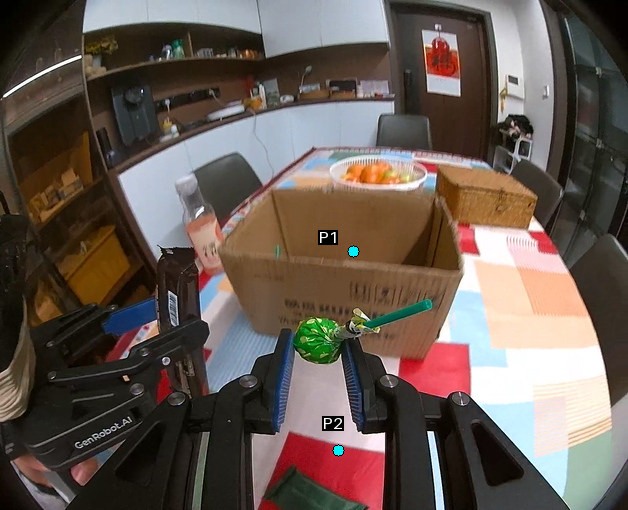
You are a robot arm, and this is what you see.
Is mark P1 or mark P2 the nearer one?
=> Mark P2
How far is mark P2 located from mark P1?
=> 27.3 centimetres
